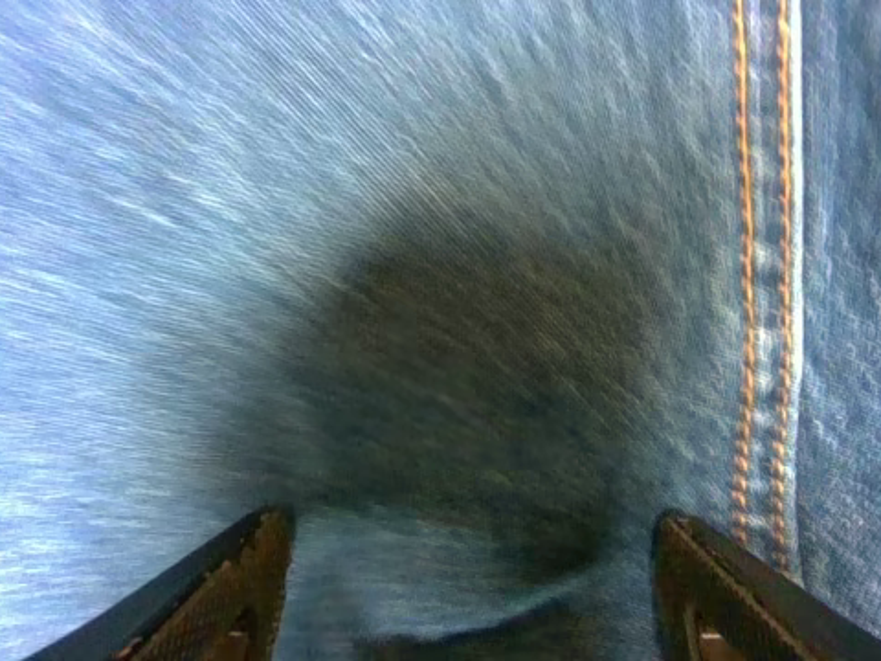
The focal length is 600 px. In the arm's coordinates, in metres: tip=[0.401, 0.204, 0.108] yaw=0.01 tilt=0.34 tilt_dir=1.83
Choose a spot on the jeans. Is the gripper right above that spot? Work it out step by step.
Jeans: pixel (215, 248)
Going straight down, the gripper lands at: (473, 523)
Offset right in the image ≈ -0.042 m
Offset up in the image ≈ 0.047 m
Image right, in the arm's axes = (cos(yaw), sin(yaw)) = (cos(0.01), sin(0.01)) = (1.000, 0.010)
Image up, in the arm's axes = (-sin(yaw), cos(yaw)) = (-0.010, 1.000)
Move = offset right · image right + offset up · image up = -0.042 · (1.000, 0.010) + 0.047 · (-0.010, 1.000) = (-0.042, 0.047) m
Goal = tip + move = (0.401, 0.204) + (-0.042, 0.047) = (0.359, 0.251) m
Distance to move = √((-0.042)² + 0.047²) = 0.063 m
Lined up (within 0.02 m)? 0.063 ≥ 0.02, so no
